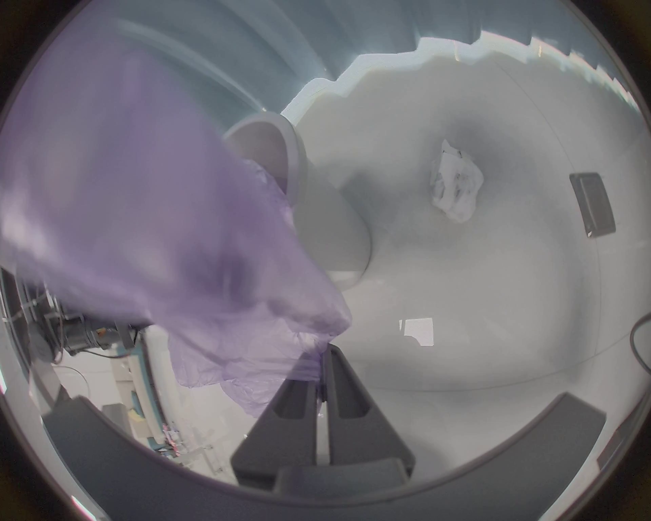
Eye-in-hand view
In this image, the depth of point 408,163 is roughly 28.6 cm.
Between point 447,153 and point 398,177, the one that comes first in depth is point 447,153.
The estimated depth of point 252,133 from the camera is 15.8 cm.
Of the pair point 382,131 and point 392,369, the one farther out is point 382,131.
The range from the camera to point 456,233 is 24.0 cm.
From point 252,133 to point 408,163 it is 27.2 cm.
